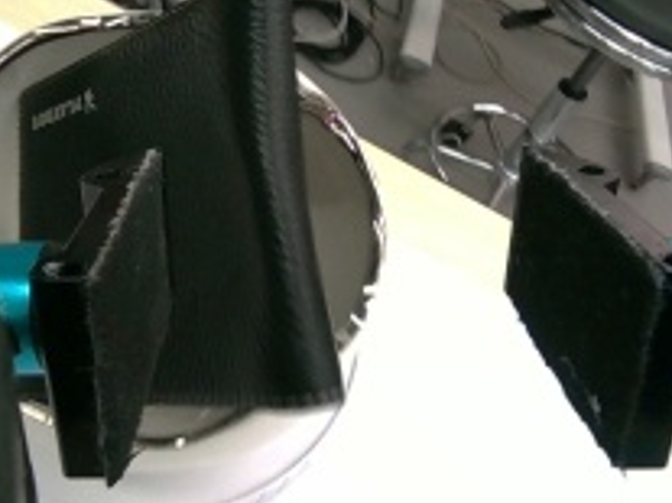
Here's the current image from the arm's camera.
### depth of the surface at (426, 206)
Roughly is fine.
377 mm

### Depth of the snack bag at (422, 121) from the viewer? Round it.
Not found

